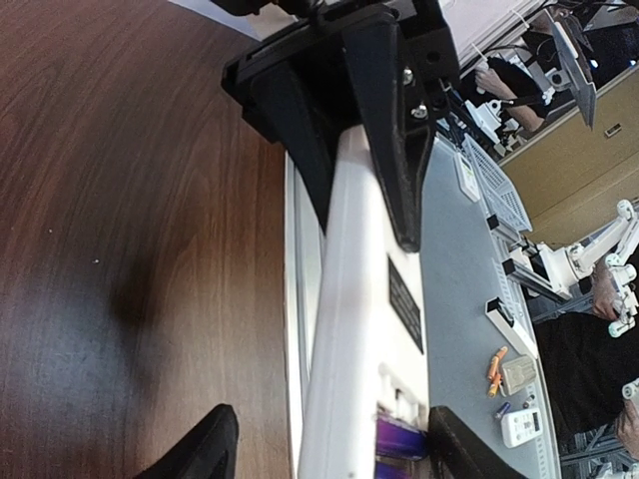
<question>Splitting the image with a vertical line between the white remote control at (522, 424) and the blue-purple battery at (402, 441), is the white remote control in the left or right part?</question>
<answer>right</answer>
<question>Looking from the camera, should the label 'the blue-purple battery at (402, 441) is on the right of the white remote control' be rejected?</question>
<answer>yes</answer>
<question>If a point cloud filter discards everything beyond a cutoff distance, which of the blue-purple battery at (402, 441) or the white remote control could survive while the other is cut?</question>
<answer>the blue-purple battery</answer>
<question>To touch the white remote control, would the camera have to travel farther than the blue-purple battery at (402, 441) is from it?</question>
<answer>yes</answer>
